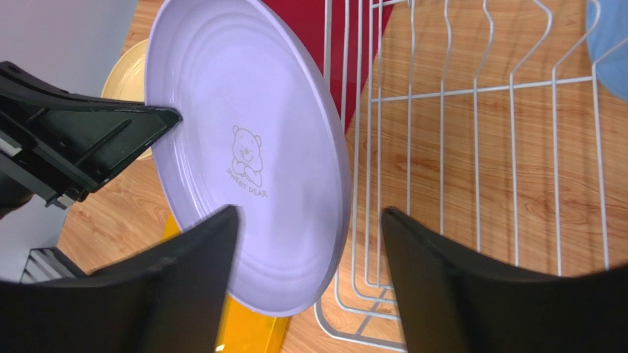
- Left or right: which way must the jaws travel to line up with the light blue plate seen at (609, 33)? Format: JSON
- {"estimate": "right"}
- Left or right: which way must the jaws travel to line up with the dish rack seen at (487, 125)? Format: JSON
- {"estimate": "right"}
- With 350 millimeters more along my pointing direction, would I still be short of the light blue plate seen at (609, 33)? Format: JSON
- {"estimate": false}
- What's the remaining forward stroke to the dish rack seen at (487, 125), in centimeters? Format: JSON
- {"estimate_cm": 15.5}
